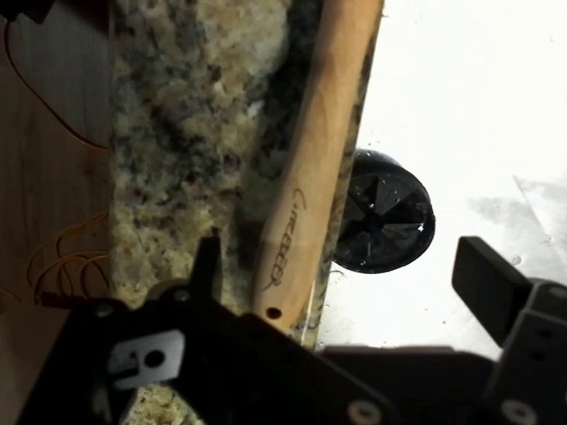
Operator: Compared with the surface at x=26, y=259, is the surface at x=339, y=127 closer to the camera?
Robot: Yes
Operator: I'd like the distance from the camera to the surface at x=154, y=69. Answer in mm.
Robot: 151 mm.
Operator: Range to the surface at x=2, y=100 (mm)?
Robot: The surface at x=2, y=100 sits about 983 mm away.
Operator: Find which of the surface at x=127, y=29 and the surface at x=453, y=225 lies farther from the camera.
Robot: The surface at x=453, y=225 lies farther out.
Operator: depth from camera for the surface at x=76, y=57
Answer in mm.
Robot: Approximately 947 mm.
